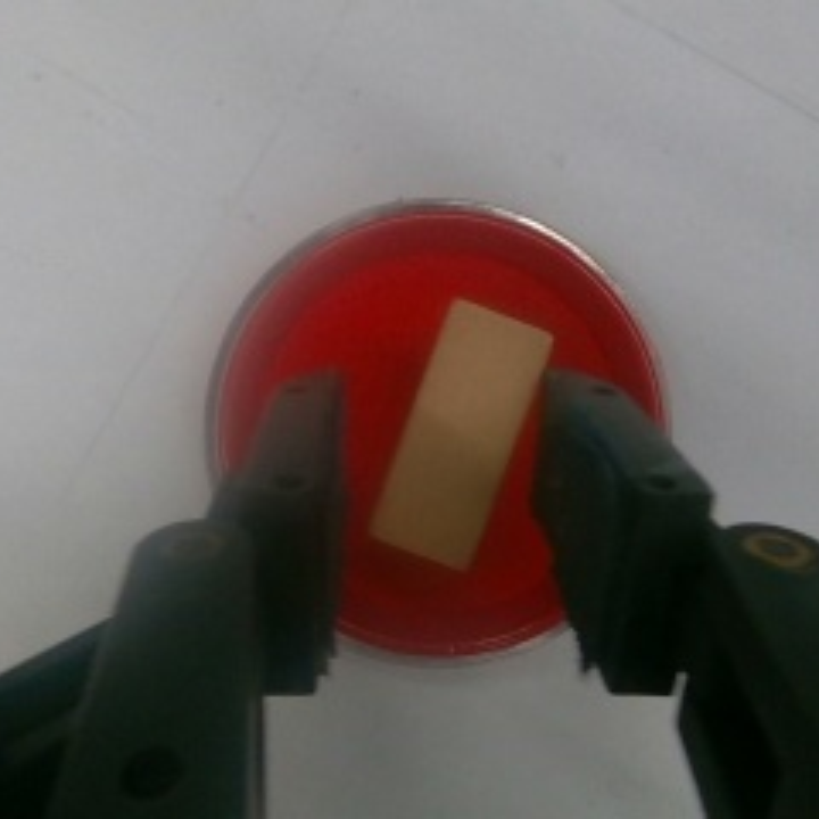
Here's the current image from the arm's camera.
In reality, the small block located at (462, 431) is 0.014 m wide.
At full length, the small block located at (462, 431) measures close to 0.035 m.
